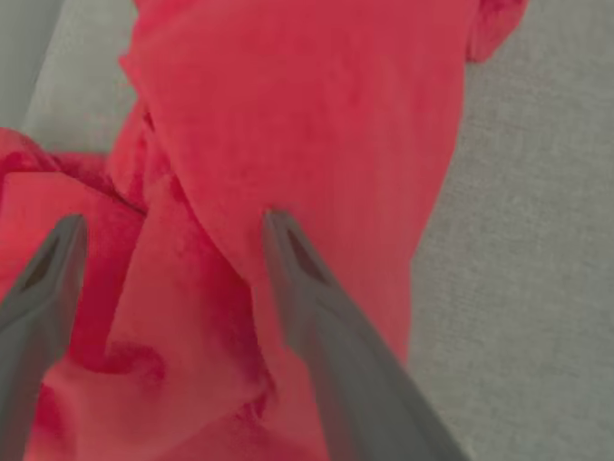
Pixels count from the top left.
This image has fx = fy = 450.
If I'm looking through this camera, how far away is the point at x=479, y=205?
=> 191 mm.
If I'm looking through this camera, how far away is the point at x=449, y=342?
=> 190 mm.
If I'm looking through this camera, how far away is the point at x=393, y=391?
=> 70 mm.
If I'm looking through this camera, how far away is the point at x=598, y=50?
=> 198 mm.
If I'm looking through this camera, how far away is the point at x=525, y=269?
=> 192 mm.
